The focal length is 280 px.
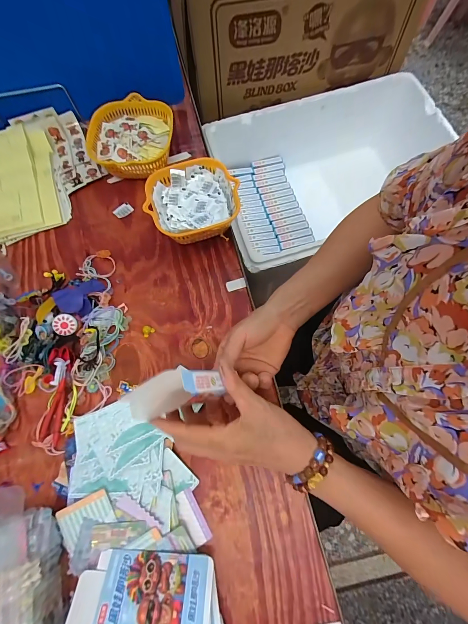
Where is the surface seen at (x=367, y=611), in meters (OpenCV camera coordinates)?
(0.392, 0.880, 0.814)

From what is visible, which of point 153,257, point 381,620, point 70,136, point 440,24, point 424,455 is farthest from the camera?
point 440,24

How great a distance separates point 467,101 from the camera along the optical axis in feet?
4.629

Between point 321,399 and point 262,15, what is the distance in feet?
2.432

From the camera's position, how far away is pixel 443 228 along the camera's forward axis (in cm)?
19.2

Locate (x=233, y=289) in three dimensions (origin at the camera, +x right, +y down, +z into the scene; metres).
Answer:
(0.000, -0.037, 0.448)

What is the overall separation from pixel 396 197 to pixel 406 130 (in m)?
0.658

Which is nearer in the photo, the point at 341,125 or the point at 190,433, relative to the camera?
the point at 190,433

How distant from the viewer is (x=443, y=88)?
1.435 meters

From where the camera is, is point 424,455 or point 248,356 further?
point 248,356

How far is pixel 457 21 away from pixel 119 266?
232.3 cm

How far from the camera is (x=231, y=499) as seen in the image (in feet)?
1.166

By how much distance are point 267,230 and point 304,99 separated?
319mm

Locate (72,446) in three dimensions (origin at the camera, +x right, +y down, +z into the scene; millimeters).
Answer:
(-215, 179, 369)

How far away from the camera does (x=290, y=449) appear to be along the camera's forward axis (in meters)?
0.258

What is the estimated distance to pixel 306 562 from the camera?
1.090ft

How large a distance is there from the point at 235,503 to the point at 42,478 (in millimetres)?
260

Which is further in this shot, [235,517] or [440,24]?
[440,24]

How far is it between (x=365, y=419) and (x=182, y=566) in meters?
0.269

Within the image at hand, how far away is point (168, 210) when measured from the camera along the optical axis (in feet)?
1.514

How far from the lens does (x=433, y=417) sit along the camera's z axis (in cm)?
19.9

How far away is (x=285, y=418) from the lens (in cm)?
26.9

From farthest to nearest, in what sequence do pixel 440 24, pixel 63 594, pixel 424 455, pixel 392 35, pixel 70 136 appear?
1. pixel 440 24
2. pixel 392 35
3. pixel 70 136
4. pixel 63 594
5. pixel 424 455
